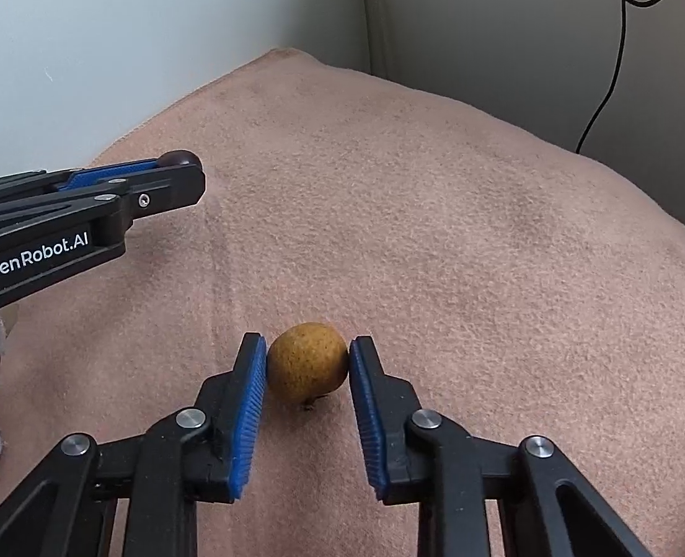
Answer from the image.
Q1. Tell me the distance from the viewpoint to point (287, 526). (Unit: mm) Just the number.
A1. 108

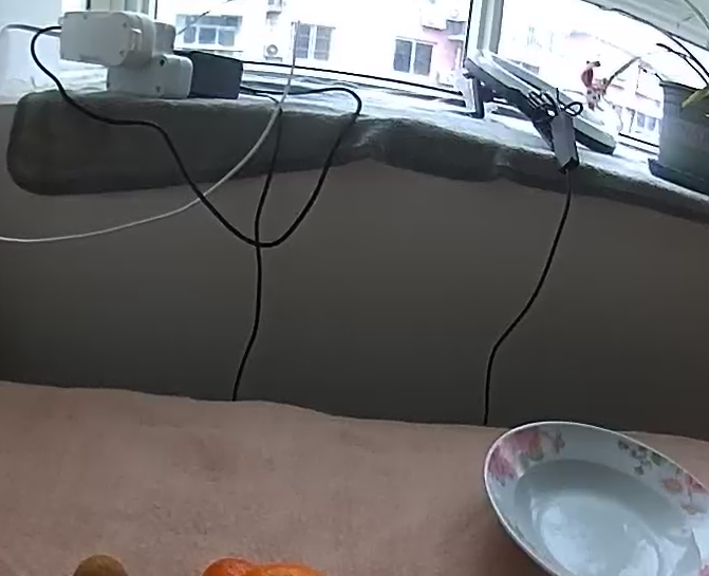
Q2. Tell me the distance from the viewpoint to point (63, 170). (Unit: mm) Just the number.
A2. 506

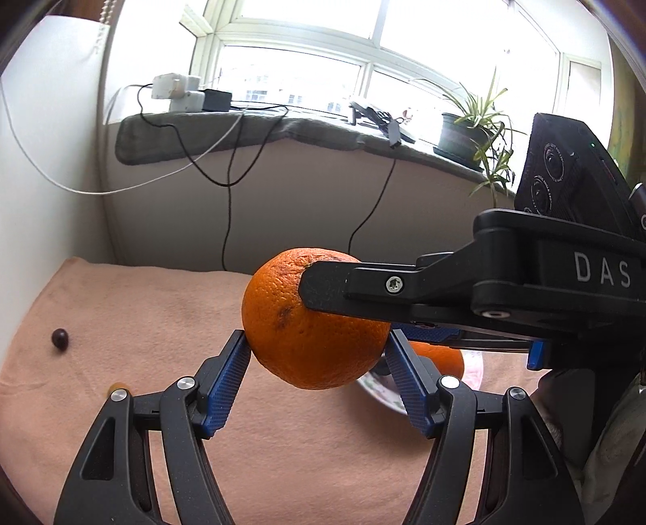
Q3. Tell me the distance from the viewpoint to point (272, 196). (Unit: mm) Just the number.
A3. 397

